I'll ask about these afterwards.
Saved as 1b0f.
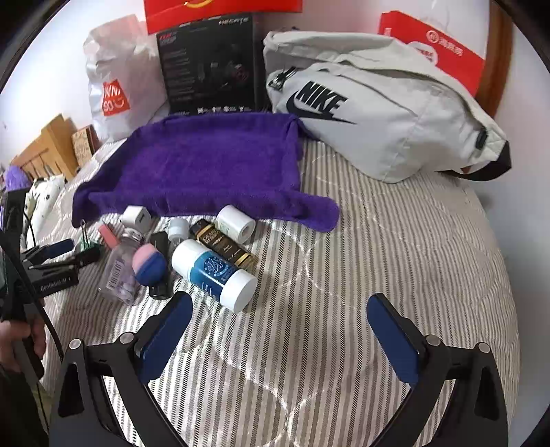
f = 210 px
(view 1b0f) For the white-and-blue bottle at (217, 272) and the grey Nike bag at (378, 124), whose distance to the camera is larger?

grey Nike bag

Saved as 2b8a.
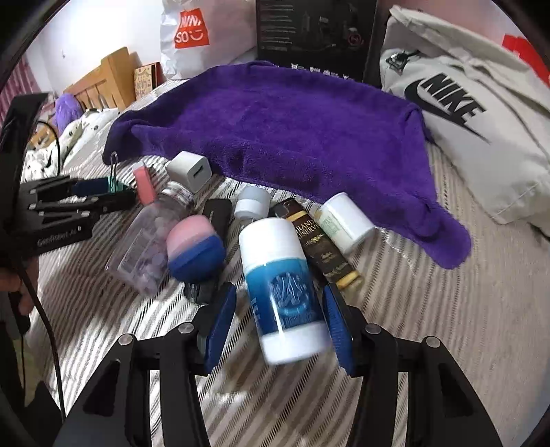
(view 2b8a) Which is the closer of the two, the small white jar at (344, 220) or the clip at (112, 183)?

small white jar

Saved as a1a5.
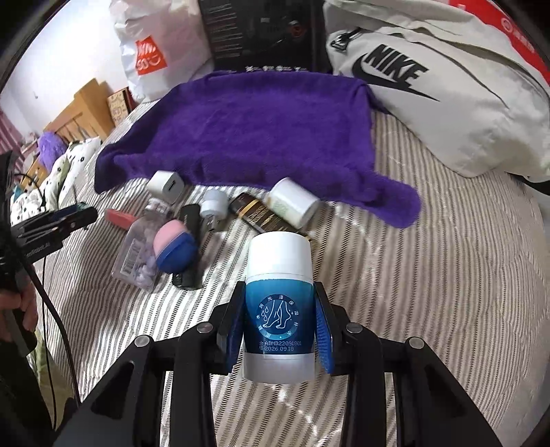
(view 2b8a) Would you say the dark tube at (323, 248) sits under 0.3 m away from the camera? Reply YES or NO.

YES

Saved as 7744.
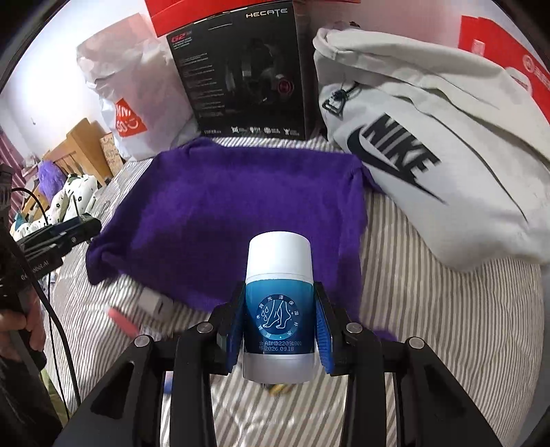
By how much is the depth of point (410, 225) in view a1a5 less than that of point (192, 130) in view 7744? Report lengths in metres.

0.214

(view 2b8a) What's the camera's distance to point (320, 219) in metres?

0.139

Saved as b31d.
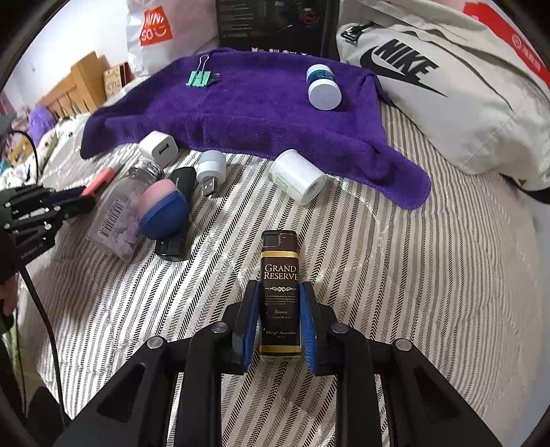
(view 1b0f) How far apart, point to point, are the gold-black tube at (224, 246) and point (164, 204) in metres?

0.096

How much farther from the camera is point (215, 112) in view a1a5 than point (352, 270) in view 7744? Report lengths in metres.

0.103

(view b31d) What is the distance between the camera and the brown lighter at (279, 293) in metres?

0.116

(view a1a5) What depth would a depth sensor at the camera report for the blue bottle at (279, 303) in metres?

0.091

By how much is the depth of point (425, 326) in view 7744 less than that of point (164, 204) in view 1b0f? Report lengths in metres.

0.065

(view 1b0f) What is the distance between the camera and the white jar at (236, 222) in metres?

0.203

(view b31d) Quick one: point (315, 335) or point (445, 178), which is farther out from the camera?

point (445, 178)

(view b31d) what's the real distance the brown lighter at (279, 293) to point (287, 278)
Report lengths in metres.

0.010

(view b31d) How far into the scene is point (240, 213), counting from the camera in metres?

0.151

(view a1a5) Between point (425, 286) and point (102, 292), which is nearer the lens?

point (425, 286)

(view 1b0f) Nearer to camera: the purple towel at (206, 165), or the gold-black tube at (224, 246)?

gold-black tube

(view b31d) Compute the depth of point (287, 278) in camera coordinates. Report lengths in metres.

0.120

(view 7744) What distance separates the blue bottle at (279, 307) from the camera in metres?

0.091

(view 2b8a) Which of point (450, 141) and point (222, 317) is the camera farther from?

point (450, 141)

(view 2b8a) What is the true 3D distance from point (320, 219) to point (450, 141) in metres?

0.215

